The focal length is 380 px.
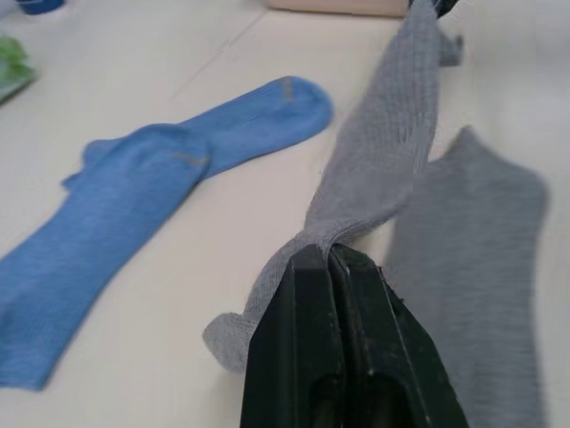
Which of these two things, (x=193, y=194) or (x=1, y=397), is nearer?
(x=1, y=397)

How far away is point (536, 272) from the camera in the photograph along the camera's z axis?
0.643 ft

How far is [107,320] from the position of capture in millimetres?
214

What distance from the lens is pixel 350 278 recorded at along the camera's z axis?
0.239 feet

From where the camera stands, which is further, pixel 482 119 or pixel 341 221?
pixel 482 119

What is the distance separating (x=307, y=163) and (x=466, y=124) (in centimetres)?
12.2

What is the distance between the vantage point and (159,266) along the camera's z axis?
0.236 metres

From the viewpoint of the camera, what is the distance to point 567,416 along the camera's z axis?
0.498ft

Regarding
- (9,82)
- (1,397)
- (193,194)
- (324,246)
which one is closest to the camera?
(324,246)

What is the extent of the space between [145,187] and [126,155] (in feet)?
0.127

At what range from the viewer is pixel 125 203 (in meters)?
0.258

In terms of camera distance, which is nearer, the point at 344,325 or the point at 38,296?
the point at 344,325

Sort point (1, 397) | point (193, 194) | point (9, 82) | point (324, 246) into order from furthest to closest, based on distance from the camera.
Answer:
1. point (9, 82)
2. point (193, 194)
3. point (1, 397)
4. point (324, 246)

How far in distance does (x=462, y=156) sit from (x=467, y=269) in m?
0.085

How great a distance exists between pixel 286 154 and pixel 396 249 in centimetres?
11.7

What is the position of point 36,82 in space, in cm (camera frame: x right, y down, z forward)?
(-27.5, -14.6, 41.8)

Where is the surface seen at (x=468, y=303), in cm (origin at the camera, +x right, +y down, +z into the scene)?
(9.3, 4.5, 18.7)

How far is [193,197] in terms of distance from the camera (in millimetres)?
270

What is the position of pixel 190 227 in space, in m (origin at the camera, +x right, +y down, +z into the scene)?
(-0.063, 0.009, 0.252)

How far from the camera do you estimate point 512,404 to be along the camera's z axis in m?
0.156

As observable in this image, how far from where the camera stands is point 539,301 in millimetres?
186

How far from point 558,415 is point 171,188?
9.64 inches
